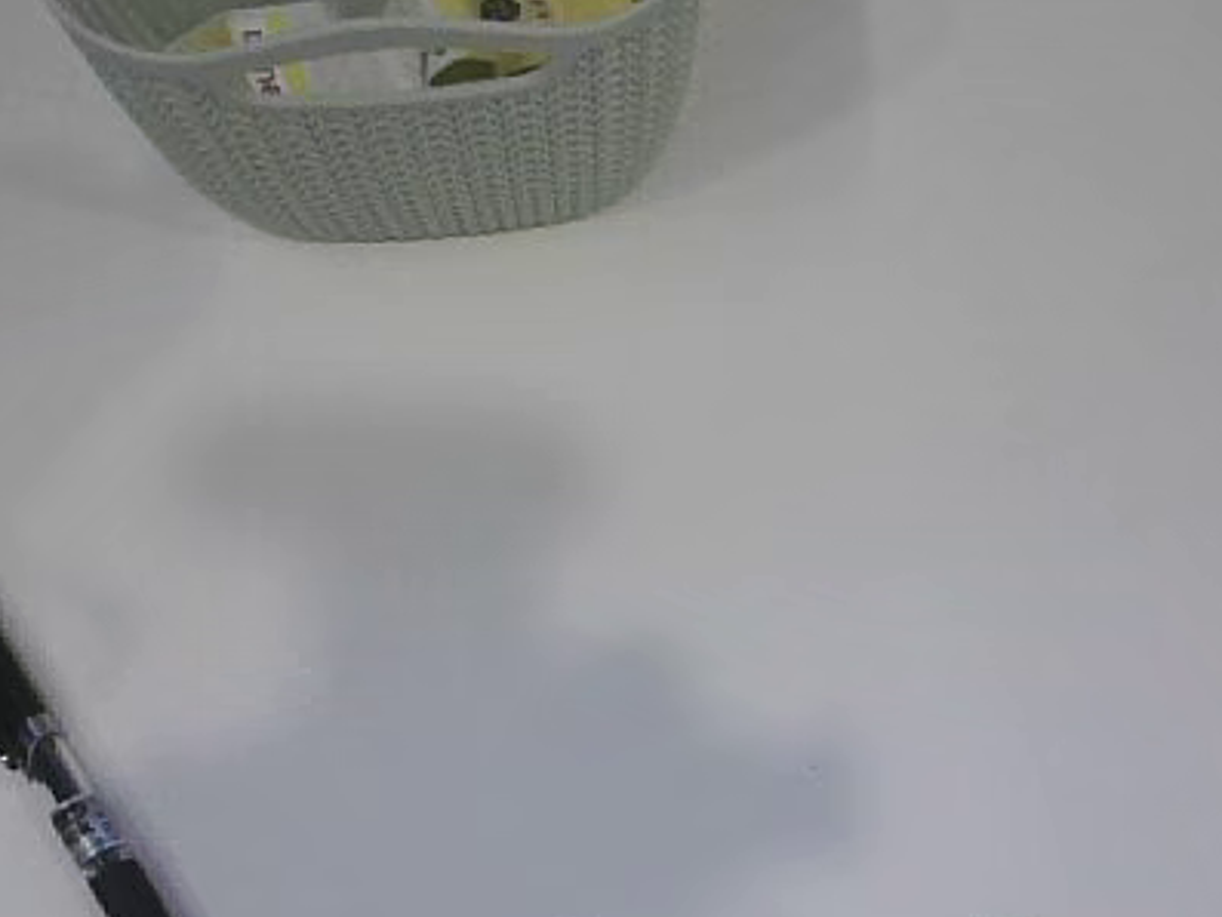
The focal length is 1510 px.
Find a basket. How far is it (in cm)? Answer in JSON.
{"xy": [530, 149], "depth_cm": 36.9}
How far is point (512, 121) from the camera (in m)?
0.353
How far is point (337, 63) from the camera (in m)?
0.346
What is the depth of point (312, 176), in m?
0.370
